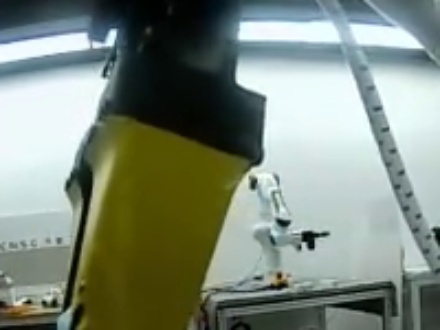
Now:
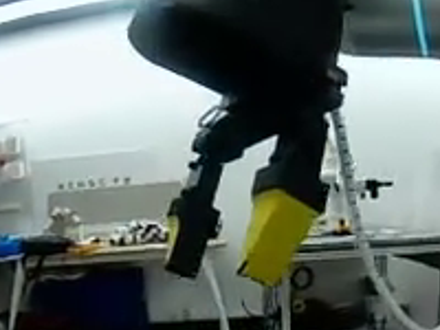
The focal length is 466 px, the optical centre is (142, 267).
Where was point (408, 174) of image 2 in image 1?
[344, 224]
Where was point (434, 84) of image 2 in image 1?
[368, 135]
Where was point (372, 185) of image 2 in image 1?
[309, 237]
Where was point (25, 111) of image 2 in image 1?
out of view
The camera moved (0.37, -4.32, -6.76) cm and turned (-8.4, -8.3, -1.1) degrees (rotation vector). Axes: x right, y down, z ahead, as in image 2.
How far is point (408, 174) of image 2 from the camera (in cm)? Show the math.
In image 1: (344, 224)
Lens distortion: too large to triangulate
Depth ≈ 280.6 cm
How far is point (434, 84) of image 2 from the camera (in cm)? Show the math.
In image 1: (368, 135)
Lens distortion: too large to triangulate
Depth ≈ 271.3 cm
